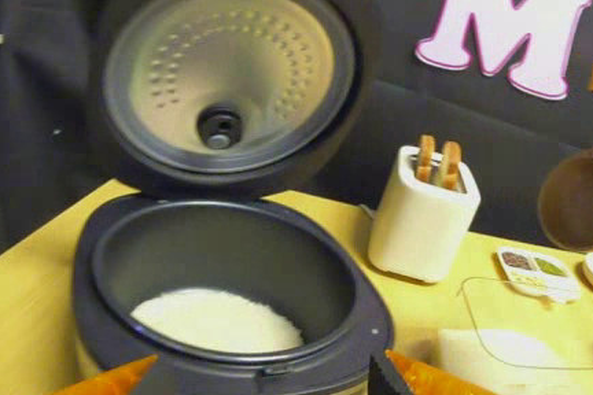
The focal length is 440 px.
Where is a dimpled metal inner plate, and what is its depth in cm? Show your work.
Pixel: (234, 45)
Endpoints: (105, 92), (355, 53)
Span in pixels = sqrt((355 - 105)**2 + (92 - 53)**2) = 253 px
Physical span ~ 20.1 cm
Depth = focal length * physical span / span in pixels = 440 * 20.1 / 253 = 35.0 cm
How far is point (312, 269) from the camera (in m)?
0.376
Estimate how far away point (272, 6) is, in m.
0.299
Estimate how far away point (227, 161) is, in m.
0.393
